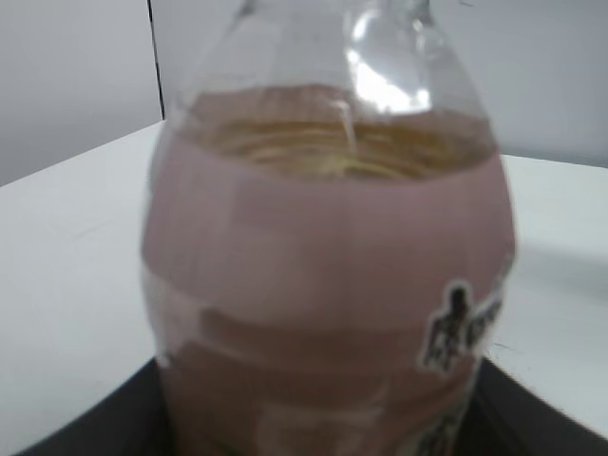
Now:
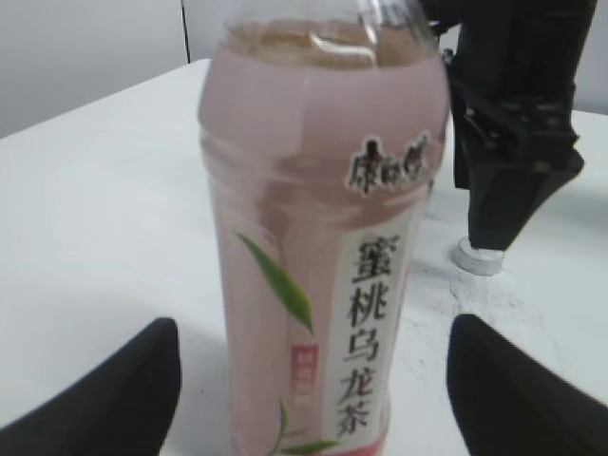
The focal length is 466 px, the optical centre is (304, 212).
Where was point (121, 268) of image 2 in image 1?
[73, 367]
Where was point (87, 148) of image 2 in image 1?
[48, 217]
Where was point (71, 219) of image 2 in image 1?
[19, 305]
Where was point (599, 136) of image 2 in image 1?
[600, 188]
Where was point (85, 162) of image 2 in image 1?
[43, 234]
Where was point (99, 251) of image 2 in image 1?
[48, 345]
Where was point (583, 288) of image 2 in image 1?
out of view
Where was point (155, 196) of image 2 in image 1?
[121, 271]
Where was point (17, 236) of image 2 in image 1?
out of view
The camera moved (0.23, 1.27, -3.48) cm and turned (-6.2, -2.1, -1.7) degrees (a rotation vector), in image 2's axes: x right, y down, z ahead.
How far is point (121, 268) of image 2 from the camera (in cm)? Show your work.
In image 1: (73, 367)
Lens distortion: small
With the camera's turn undone = (73, 367) rotated by (6.2, 2.1, 1.7) degrees = (96, 304)
Parallax in y = 304 - 268 = 36 px
Pixels from centre = 304 - 212 = 92 px
Depth = (focal length · move down - pixels from centre · move ahead) / parallax = (466 · 1.27 - 92 · (-3.48)) / 36 = (591.82 - (-320.16)) / 36 = 911.98 / 36 = 25.3 cm
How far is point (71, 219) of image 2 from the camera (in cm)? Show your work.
In image 1: (19, 305)
Lens distortion: small
With the camera's turn undone = (19, 305) rotated by (6.2, 2.1, 1.7) degrees = (44, 244)
Parallax in x = 44 - 71 = -27 px
Pixels from centre = 44 - 304 = -260 px
Depth = (focal length · move right - pixels from centre · move ahead) / parallax = (466 · 0.23 - (-260) · (-3.48)) / (-27) = (107.18 - 904.8) / (-27) = -797.62 / (-27) = 29.5 cm
